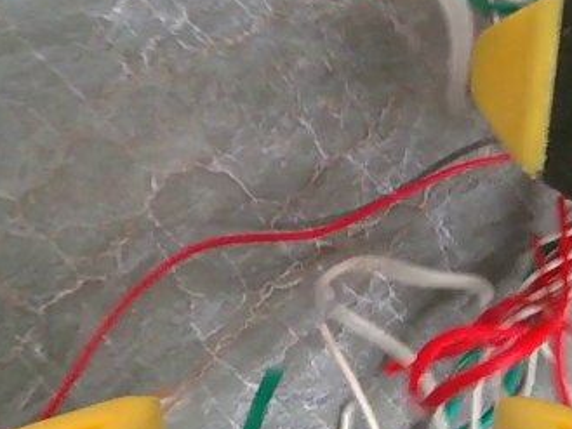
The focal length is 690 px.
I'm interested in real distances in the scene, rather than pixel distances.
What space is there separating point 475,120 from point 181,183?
90 mm

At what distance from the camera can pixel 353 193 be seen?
0.592 feet

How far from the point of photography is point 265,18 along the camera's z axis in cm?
17.7

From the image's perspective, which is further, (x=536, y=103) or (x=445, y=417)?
(x=445, y=417)

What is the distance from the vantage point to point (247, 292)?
167 millimetres

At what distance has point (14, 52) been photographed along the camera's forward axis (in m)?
0.153

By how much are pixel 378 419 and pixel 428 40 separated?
106mm

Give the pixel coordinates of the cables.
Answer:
(491,341)

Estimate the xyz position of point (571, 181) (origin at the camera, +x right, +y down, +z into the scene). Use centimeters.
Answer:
(5.4, -0.6, 12.6)

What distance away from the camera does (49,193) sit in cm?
15.3

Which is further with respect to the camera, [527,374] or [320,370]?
[527,374]

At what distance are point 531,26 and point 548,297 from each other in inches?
3.78

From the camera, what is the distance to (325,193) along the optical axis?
0.177 m

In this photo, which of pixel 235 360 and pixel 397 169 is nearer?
pixel 235 360

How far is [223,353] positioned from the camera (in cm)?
16.3

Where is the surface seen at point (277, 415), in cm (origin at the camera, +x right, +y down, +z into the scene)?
(-0.2, 4.8, 16.6)

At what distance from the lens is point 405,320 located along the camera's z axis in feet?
0.596

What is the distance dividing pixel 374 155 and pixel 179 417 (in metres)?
0.082
